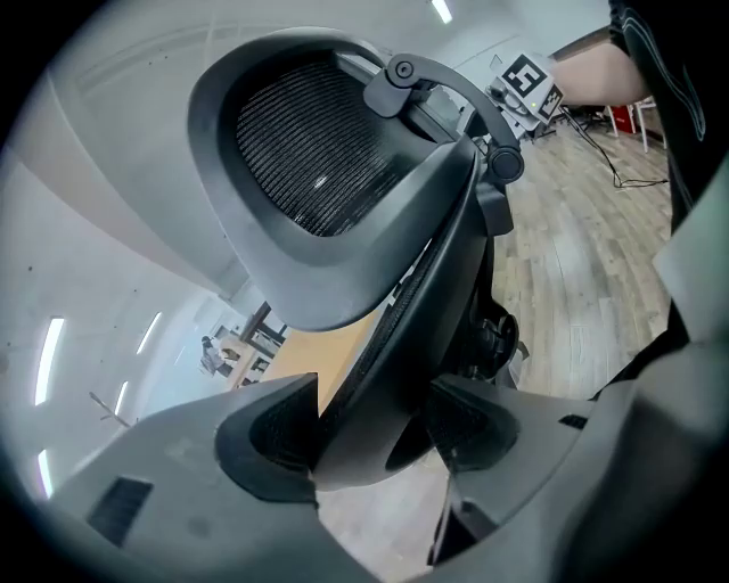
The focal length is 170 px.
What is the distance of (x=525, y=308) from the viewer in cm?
86.1

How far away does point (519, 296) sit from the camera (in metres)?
0.93

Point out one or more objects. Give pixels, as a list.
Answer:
- backrest (306,172)
